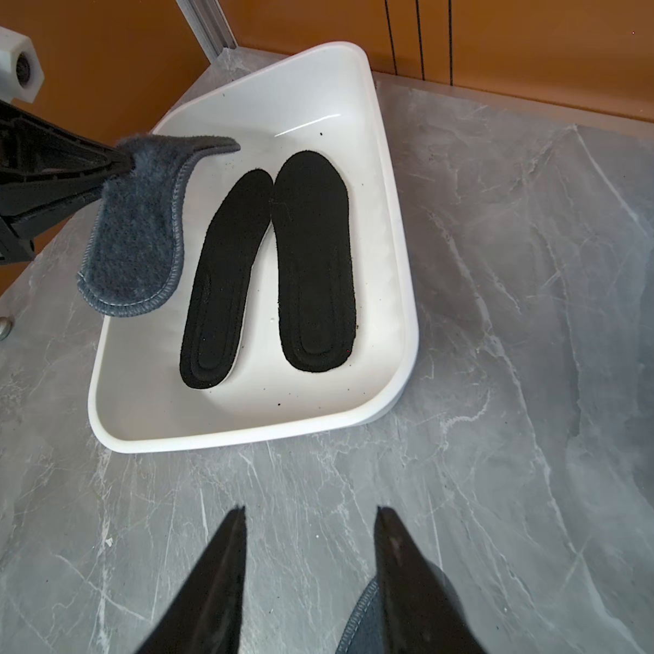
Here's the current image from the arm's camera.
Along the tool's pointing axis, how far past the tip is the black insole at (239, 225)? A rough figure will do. Approx. 32 centimeters
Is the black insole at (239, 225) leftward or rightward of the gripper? Left
